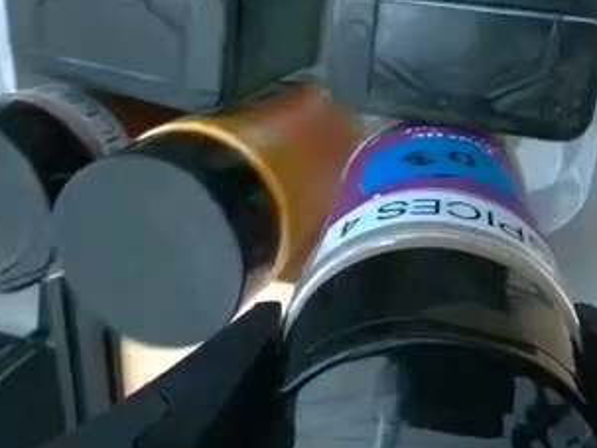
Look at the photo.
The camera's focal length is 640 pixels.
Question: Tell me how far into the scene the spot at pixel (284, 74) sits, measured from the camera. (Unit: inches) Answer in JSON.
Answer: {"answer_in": 6.8}

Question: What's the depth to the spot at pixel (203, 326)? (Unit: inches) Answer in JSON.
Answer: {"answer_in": 5.3}

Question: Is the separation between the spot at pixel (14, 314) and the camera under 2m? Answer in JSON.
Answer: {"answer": true}

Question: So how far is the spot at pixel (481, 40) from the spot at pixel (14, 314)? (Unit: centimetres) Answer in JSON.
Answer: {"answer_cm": 156.1}

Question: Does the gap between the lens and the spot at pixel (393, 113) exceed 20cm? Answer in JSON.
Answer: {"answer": false}

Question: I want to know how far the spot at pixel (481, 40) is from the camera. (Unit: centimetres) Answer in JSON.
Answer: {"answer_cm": 12.4}

